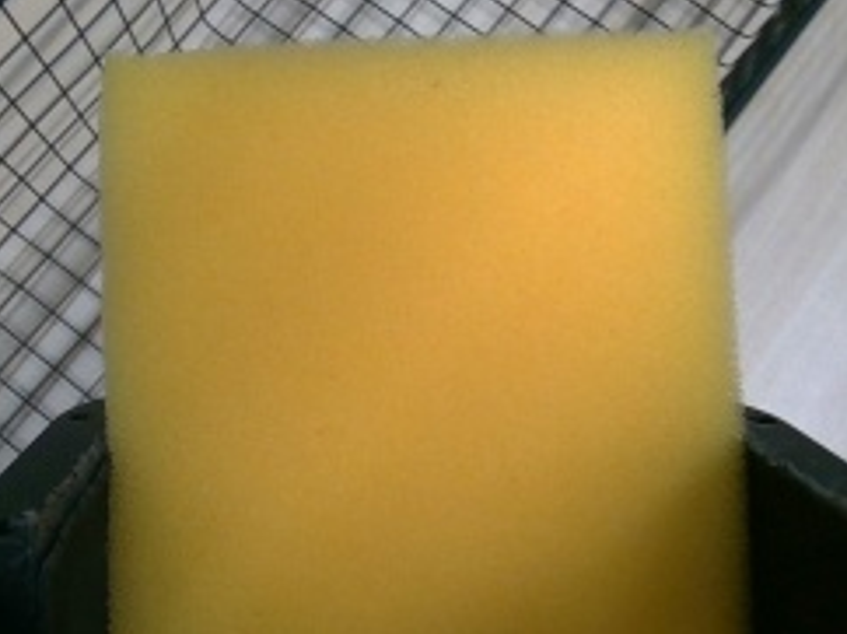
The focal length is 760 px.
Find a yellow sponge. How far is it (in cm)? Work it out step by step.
Position in the image: (428, 555)
Opposite edges: (109, 434), (736, 421)
Size in the image = √((736 - 109)² + (434 - 421)²) = 627 px
Actual size ≈ 6.7 cm
Distance = focal length · actual size / size in the image = 760 · 6.7 / 627 = 8.1 cm
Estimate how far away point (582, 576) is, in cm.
7.9
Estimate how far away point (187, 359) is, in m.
0.080
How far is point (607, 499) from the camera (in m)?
0.079
